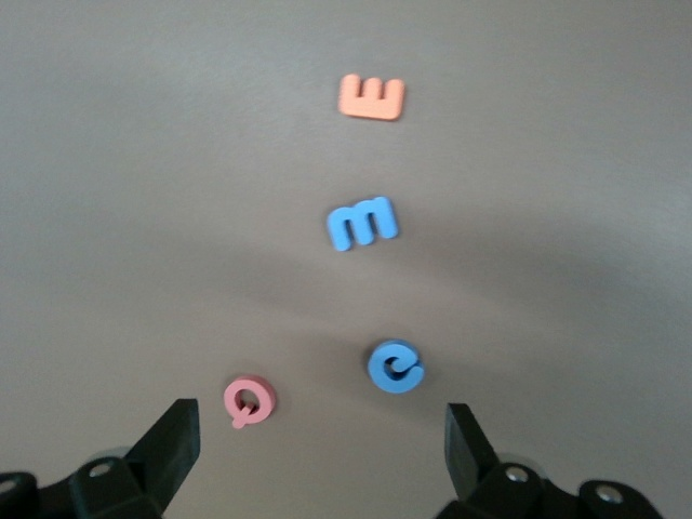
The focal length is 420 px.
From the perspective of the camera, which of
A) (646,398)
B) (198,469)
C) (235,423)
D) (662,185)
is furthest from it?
(198,469)

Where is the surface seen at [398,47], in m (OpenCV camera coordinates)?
(0.026, -0.116, 0.223)

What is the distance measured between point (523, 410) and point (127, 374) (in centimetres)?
26.7

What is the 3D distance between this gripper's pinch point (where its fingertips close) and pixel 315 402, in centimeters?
11.6

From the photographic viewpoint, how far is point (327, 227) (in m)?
0.250

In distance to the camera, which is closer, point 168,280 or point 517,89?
point 517,89

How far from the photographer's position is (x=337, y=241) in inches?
9.55

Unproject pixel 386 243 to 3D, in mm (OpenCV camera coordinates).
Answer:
(22, -12, 246)

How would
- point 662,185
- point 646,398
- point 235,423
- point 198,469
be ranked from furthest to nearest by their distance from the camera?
point 198,469 → point 235,423 → point 646,398 → point 662,185

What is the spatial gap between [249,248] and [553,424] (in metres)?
0.216

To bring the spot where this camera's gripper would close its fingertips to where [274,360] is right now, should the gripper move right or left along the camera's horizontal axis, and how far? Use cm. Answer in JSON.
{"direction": "left", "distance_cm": 3.9}

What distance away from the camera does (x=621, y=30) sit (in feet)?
0.676

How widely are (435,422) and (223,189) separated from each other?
19.6 centimetres

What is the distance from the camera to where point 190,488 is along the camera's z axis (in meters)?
0.306

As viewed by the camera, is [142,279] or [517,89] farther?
[142,279]

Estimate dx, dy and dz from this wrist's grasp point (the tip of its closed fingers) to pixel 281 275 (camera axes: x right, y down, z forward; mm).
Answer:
(-32, -55, 96)

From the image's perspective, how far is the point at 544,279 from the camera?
237 millimetres

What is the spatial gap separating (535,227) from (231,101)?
0.614 feet

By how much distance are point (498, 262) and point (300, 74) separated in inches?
6.08

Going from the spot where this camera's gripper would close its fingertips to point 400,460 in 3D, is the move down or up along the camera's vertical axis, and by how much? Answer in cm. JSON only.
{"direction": "down", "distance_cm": 6.7}

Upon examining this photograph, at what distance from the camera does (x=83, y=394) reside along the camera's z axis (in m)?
0.303

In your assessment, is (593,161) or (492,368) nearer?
(593,161)

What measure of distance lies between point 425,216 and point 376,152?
0.149 feet

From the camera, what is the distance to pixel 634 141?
0.707 feet

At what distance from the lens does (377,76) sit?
0.227 meters

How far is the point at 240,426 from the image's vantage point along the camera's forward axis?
280 mm

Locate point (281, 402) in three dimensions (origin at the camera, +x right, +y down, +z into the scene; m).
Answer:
(-0.045, 0.093, 0.279)
